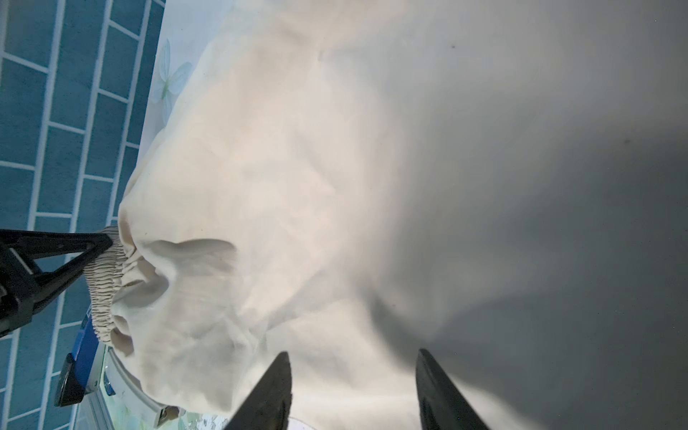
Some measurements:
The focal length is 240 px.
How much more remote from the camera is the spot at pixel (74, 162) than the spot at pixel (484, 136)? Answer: 250mm
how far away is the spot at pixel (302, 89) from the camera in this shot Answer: 147mm
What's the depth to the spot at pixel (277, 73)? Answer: 149mm
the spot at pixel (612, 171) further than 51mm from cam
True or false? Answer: true
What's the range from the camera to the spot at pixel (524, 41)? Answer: 108mm
